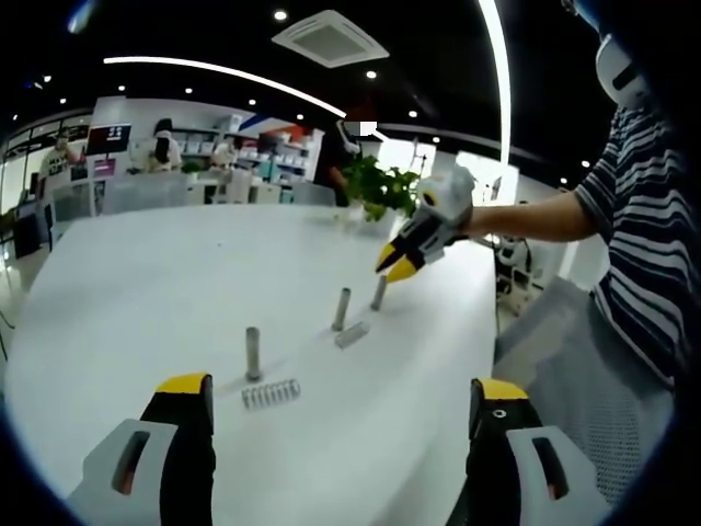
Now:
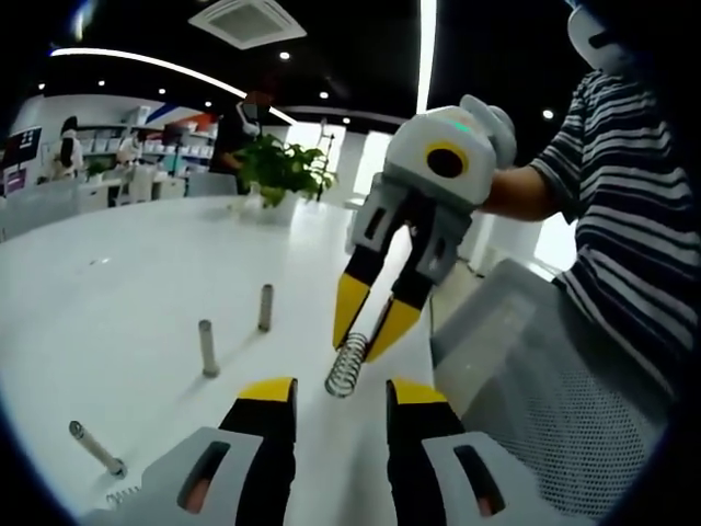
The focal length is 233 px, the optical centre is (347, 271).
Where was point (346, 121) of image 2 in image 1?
[436, 140]
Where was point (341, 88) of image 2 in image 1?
[428, 107]
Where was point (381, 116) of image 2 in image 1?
[469, 136]
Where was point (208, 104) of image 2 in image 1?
[300, 117]
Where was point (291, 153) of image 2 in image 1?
[392, 175]
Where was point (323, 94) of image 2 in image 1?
[412, 113]
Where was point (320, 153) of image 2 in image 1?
[416, 176]
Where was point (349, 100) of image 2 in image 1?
[438, 119]
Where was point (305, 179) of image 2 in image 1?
[403, 198]
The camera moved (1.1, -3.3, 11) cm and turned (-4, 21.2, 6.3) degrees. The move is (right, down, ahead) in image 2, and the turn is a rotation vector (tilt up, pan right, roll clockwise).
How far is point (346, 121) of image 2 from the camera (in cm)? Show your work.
Match in image 1: (436, 140)
Lens distortion: too large to triangulate
Depth ≈ 412.6 cm
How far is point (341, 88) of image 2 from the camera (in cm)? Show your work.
Match in image 1: (428, 107)
Lens distortion: too large to triangulate
Depth ≈ 318.2 cm
